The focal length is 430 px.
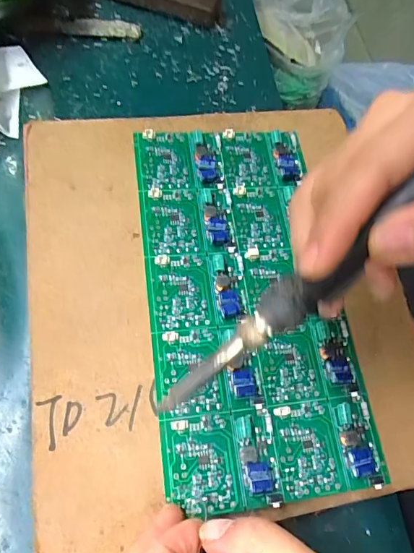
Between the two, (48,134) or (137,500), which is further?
(48,134)

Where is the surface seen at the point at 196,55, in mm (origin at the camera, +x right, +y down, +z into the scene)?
(-6, -174, 370)

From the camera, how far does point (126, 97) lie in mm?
346

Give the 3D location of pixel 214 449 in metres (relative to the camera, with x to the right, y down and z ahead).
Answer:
(0.004, 0.081, 0.193)

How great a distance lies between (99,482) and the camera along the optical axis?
19.2cm

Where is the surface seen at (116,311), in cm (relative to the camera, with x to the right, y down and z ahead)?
(-4.9, 2.0, 23.7)

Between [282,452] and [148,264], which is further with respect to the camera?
[148,264]

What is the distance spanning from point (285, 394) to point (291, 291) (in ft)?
0.24

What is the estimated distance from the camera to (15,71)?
0.34 m

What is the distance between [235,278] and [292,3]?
2.703 ft

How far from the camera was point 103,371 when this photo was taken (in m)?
0.22

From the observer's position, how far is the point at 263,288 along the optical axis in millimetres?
237

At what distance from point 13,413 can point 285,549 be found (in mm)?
154

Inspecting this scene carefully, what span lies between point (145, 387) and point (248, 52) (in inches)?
11.41

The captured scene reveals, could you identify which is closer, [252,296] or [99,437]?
[99,437]

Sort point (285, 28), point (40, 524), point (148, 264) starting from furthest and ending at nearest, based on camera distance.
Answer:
point (285, 28) > point (148, 264) > point (40, 524)

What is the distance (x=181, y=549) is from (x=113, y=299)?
0.443 ft

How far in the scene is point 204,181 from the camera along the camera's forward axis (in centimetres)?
26.7

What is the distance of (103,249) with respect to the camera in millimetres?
254

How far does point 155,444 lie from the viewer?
0.20m

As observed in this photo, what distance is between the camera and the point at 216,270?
0.769ft

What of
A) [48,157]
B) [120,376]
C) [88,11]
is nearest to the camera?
[120,376]

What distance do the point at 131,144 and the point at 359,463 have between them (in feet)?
0.76
